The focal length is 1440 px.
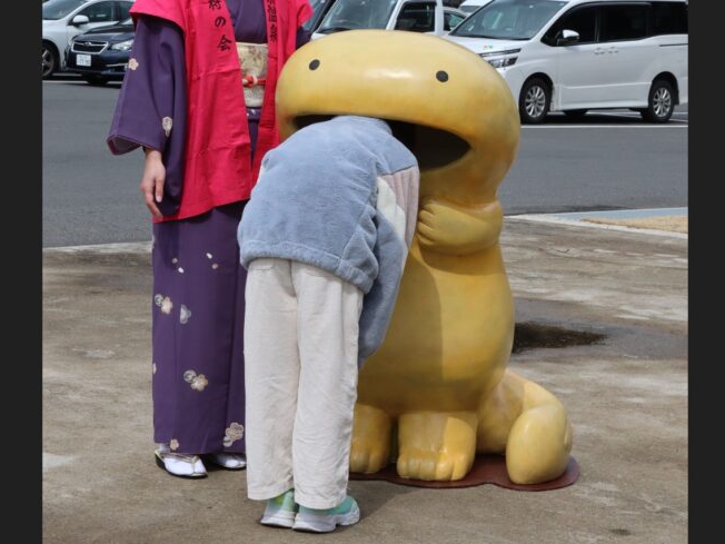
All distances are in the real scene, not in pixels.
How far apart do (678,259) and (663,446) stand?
13.2 feet

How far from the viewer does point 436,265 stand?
14.1ft

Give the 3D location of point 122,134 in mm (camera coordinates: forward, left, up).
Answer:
(4264, 709, 408)

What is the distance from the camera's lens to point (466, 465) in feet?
14.3

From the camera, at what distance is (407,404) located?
4.39 m

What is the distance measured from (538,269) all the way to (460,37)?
32.6 feet

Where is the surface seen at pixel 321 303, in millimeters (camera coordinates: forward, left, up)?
(3741, 105, -81)

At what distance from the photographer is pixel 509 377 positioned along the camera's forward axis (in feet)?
15.0

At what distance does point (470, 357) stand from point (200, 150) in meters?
1.02

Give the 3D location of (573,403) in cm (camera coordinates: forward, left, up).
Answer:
(530, -78, -48)

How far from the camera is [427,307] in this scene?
426 centimetres

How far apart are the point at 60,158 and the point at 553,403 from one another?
856 cm

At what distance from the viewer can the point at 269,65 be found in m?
4.45

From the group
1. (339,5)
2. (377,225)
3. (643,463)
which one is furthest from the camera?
(339,5)

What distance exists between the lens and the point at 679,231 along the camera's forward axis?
32.0ft

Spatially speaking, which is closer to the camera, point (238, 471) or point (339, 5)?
point (238, 471)

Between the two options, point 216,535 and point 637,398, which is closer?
point 216,535

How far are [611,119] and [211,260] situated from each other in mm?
15541

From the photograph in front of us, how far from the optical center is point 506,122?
4.24 meters

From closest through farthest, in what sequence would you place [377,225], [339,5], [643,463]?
[377,225] < [643,463] < [339,5]

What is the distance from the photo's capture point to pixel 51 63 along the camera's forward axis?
22034 mm

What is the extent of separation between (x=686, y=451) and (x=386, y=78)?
166cm

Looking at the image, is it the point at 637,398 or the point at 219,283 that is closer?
the point at 219,283
